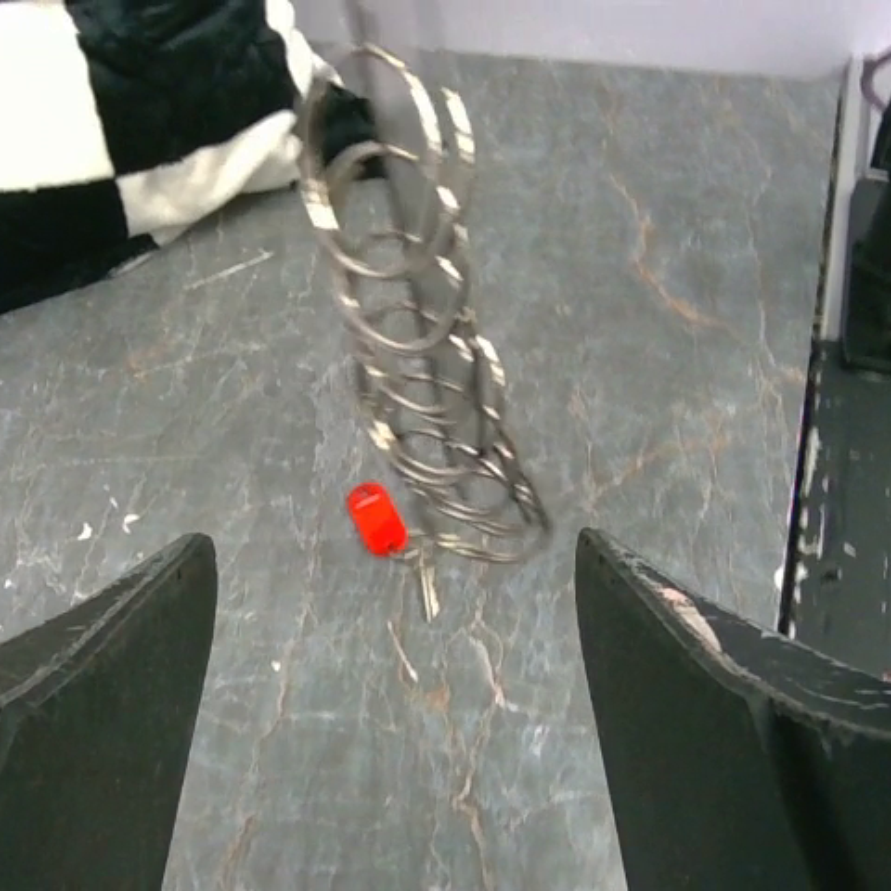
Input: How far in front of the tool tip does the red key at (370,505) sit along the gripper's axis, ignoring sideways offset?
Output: about 6.4 in
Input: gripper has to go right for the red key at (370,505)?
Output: no
